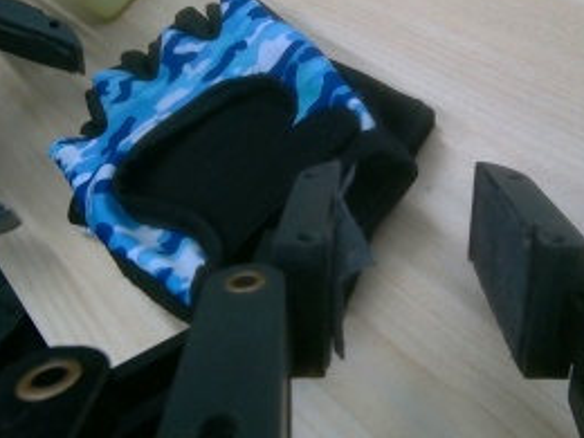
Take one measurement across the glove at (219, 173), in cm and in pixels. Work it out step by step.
Real size ≈ 7.6 cm
Edges: (137, 283), (314, 47)
Size in the image = √((314 - 137)² + (283 - 47)²) = 295 px
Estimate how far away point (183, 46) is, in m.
0.164
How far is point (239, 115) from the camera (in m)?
0.137
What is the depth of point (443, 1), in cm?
17.1
